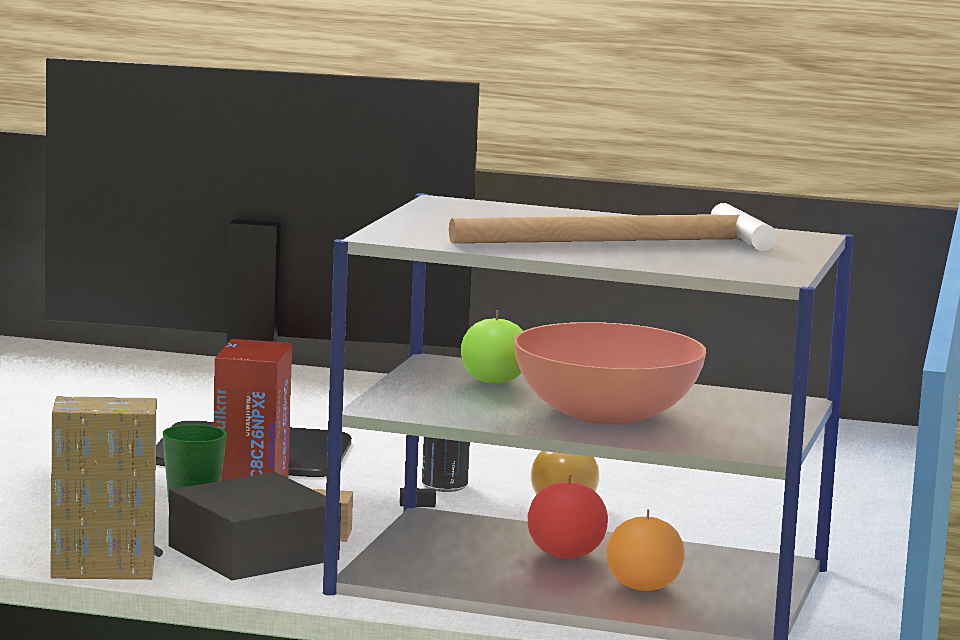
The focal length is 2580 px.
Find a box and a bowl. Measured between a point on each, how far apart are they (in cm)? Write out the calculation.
Box: pixel (249, 525), depth: about 260.0 cm
Bowl: pixel (608, 385), depth: about 248.3 cm
Difference in the image plane: about 38.4 cm
Depth difference = 260.0 - 248.3 = 11.7 cm
Distance = sqrt(difference in the image plane^2 + depth difference^2) = sqrt(38.4^2 + 11.7^2) = 40.1 cm
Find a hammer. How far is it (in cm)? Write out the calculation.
Location: (616, 228)
Edges: (450, 220), (772, 227)
Apparent size = sqrt((772 - 450)^2 + (227 - 220)^2) = 322 px
Actual size: about 31.9 cm
Depth = focal length * actual size / apparent size = 2580 * 31.9 / 322 = 255.6 cm
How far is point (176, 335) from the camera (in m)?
3.49
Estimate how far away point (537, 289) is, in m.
3.37
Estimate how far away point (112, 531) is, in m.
2.58
